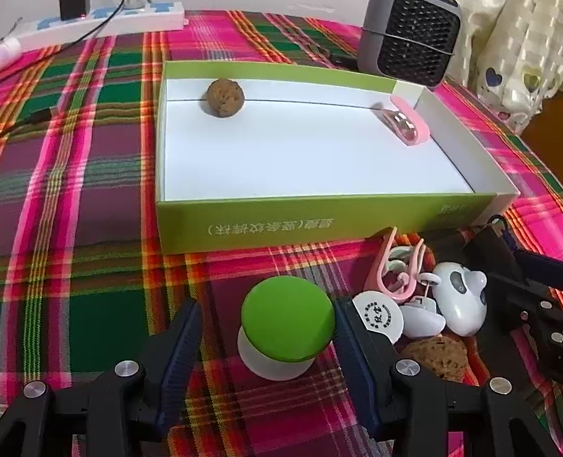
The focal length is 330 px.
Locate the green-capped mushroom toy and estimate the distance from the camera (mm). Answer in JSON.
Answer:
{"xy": [287, 331], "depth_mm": 106}

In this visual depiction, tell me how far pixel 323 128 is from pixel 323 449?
0.698ft

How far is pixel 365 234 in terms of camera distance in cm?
17.3

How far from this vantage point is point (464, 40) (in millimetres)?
586

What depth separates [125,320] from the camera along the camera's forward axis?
0.403 feet

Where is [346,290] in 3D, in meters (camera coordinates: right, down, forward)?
(0.032, 0.030, 0.156)

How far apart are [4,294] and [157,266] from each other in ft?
0.27

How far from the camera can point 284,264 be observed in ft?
0.52

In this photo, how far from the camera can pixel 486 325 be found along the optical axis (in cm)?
15.7

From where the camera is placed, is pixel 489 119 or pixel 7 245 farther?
pixel 489 119

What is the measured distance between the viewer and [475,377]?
13.5 cm

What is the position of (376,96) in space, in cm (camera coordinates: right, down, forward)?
(8.7, -12.0, 27.0)

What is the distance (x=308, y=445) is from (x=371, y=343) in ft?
0.18

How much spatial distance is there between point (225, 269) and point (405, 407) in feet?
0.34

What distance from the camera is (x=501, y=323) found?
160 mm

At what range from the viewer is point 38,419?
49mm

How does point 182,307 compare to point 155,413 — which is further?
point 182,307

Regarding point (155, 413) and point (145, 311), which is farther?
point (145, 311)
